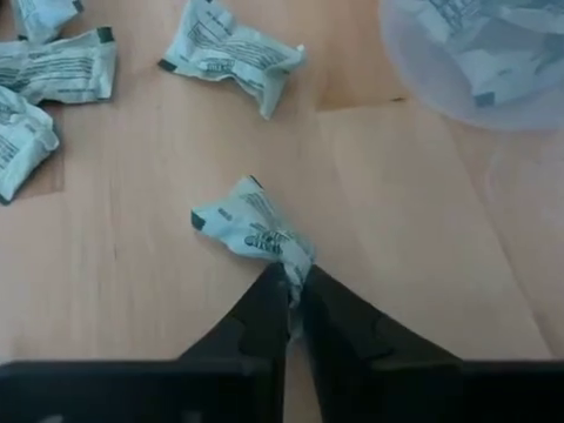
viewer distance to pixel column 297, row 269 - 10.4 cm
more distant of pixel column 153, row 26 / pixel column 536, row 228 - pixel column 153, row 26
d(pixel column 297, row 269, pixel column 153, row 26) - 11.3 cm
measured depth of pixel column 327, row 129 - 13.2 cm
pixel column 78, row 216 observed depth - 11.5 cm
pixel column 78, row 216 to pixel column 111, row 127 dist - 3.4 cm
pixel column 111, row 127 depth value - 12.8 cm
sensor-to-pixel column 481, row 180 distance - 12.8 cm
